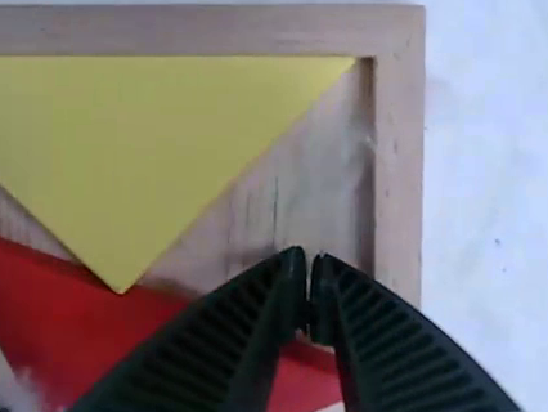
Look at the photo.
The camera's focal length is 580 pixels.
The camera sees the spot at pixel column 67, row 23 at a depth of 5.3 in.
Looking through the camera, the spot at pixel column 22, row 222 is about 5.9 in away.
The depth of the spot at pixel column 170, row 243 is 5.6 in.
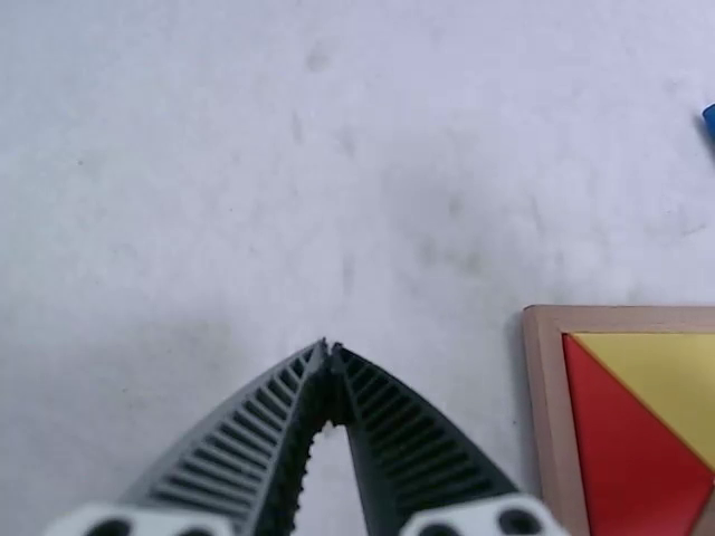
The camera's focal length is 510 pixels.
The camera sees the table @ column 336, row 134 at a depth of 6.7 in.
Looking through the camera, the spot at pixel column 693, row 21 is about 8.3 in away.
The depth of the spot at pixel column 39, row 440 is 5.2 in.
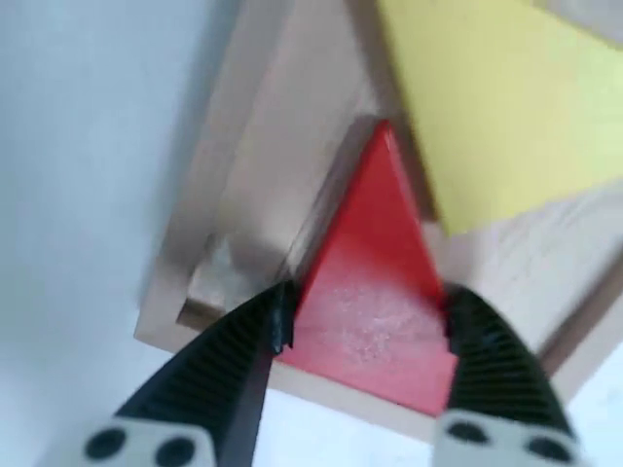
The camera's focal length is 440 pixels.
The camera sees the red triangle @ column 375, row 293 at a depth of 5.2 in.
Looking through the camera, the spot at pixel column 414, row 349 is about 5.5 in away.
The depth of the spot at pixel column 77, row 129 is 4.6 in.
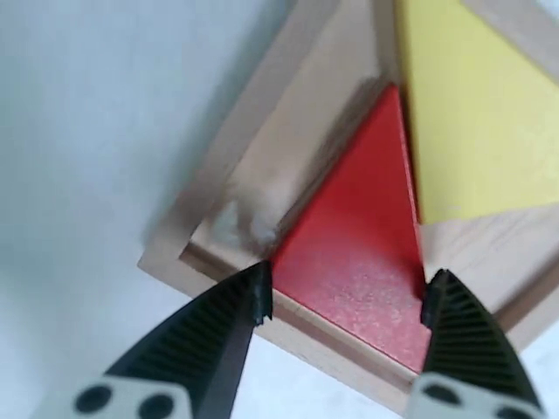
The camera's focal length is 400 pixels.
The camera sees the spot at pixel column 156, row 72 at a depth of 4.7 in.
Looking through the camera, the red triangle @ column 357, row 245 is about 5.0 in away.
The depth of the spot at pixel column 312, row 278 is 5.2 in.
